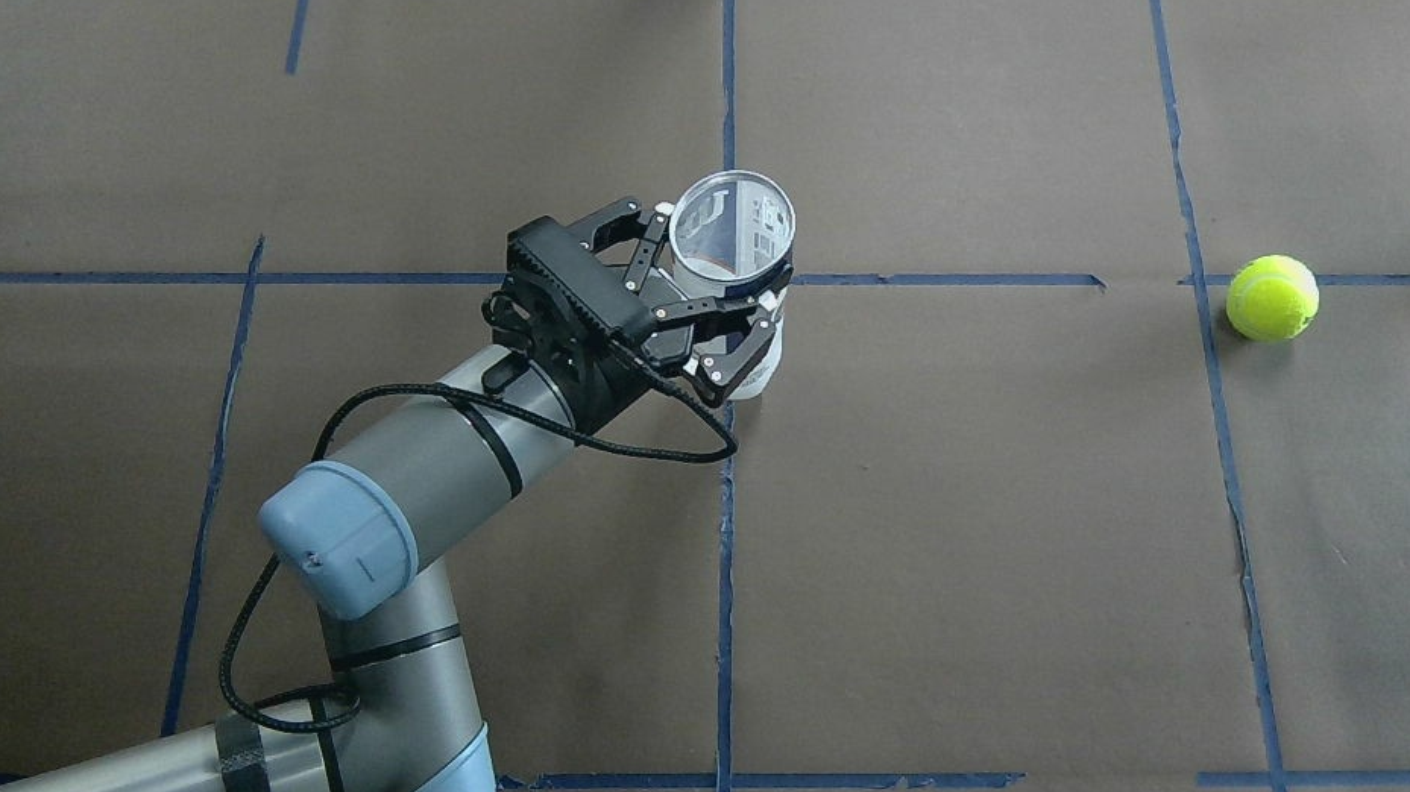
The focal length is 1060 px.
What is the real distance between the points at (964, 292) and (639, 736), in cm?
44.4
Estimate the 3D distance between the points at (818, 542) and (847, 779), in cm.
17.3
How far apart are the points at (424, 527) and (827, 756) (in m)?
0.38
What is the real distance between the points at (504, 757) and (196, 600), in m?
0.26
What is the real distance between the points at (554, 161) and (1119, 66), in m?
0.52
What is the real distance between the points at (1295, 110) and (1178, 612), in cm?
48.8
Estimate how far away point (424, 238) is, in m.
0.91
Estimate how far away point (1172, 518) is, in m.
0.83
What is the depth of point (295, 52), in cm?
97.6
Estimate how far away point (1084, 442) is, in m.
0.85
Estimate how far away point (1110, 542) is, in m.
0.82
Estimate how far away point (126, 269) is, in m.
0.90
